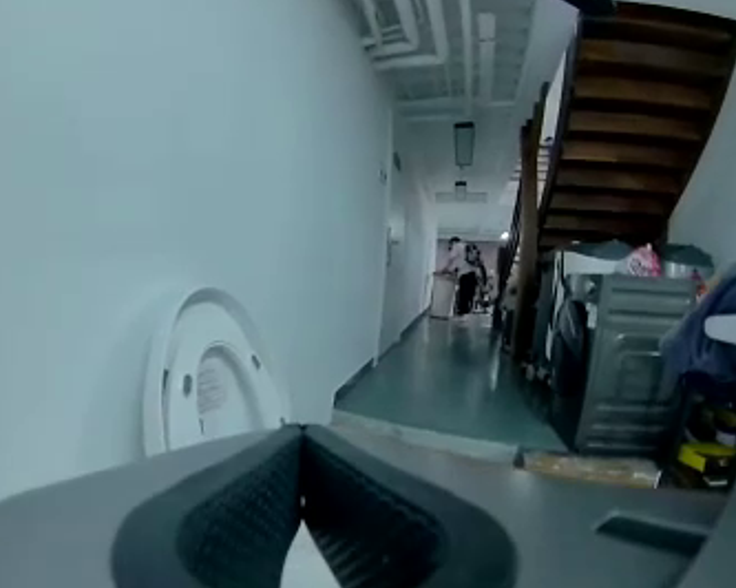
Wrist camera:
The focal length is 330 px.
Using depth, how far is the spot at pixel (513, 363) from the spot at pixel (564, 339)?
140.7 centimetres
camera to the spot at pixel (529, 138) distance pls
300.8 centimetres
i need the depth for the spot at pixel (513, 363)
299.1 centimetres
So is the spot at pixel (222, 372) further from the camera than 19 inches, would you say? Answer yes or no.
Yes
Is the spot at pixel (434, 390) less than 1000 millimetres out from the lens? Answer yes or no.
No
